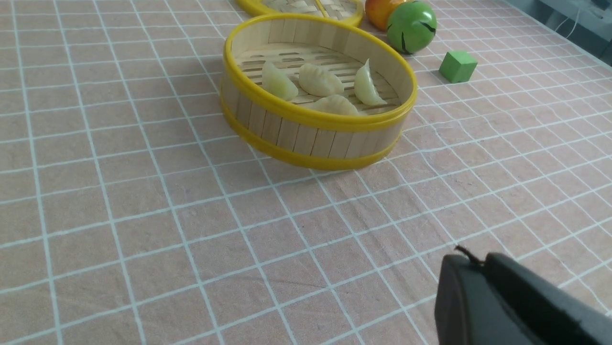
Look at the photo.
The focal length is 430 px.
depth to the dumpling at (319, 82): 19 inches
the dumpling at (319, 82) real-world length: 2 inches
